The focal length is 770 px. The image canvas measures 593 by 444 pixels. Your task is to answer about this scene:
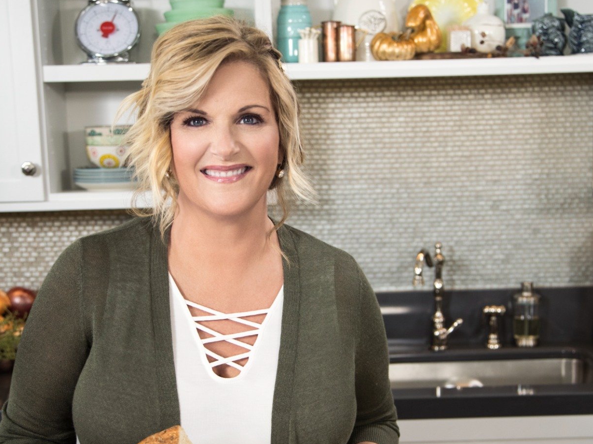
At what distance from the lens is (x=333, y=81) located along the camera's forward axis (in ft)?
8.10

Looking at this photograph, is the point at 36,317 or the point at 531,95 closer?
the point at 36,317

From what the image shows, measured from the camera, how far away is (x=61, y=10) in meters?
2.44

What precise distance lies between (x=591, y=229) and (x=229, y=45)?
1.75 m

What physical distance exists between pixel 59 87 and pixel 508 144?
144 centimetres

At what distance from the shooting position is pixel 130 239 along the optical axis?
1.30m

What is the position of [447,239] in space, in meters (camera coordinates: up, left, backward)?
(-0.06, -0.51, -2.55)

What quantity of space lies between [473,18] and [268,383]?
1.46 meters

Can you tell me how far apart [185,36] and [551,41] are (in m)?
1.37

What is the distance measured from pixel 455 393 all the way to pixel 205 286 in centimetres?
98

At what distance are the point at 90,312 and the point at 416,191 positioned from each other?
151cm

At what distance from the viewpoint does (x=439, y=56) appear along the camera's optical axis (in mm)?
2183

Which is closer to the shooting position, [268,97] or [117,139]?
[268,97]

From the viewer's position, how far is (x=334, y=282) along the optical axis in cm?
133

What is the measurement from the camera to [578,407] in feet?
6.45

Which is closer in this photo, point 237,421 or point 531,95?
point 237,421

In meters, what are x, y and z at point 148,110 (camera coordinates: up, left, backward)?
(0.17, 0.23, -1.20)

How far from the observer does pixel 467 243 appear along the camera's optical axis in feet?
8.36

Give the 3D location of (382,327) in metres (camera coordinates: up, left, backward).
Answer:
(-0.20, -0.16, -1.42)

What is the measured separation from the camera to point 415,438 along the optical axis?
2.00 metres

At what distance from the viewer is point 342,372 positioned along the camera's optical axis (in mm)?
1276
